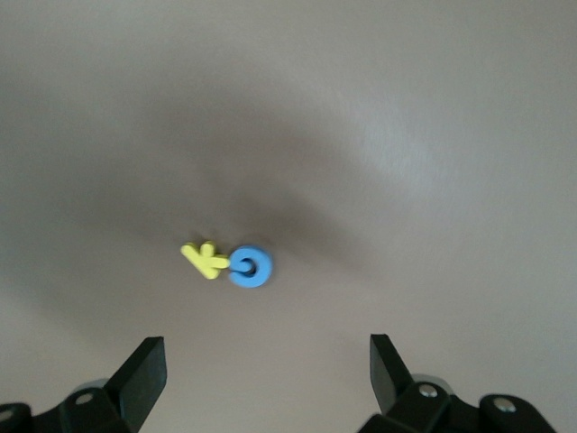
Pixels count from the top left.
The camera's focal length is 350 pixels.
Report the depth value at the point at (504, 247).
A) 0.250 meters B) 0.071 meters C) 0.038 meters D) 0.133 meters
A)
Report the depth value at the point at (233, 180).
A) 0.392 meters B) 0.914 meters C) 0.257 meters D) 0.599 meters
C)
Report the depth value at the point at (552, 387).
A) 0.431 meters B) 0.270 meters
B)
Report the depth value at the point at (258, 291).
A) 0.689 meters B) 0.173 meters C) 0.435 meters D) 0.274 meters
D)
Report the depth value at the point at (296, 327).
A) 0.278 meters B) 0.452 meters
A)
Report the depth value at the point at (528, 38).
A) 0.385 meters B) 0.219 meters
B)
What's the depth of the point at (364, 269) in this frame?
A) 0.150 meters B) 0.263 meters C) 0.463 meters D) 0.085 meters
B)
